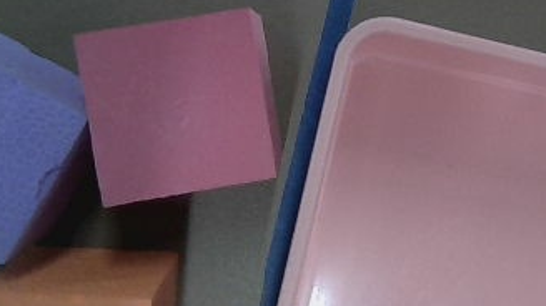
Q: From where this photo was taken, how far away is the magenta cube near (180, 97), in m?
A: 0.252m.
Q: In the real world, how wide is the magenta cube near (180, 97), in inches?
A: 2.3in.
